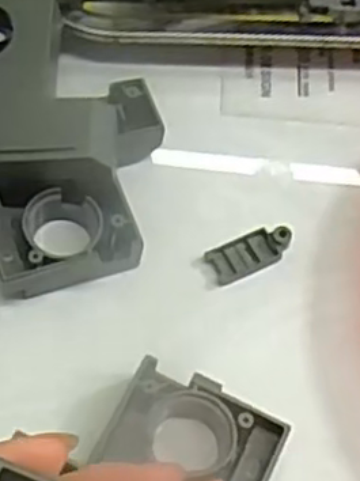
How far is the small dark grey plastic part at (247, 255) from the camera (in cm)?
33.6
